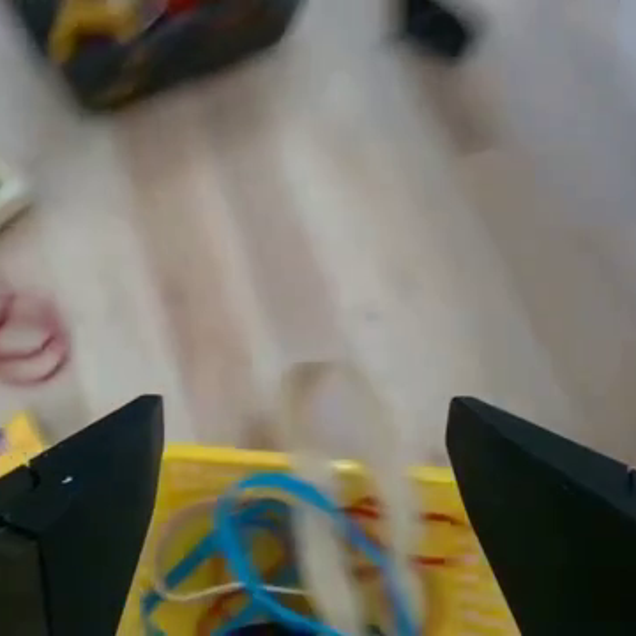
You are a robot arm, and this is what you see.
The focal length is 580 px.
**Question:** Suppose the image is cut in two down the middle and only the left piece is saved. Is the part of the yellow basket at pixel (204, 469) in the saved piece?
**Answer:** Yes.

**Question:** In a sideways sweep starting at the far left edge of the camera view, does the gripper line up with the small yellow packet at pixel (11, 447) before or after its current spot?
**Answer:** Before.

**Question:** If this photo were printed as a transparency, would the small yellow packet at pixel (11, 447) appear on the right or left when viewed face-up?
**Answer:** Left.

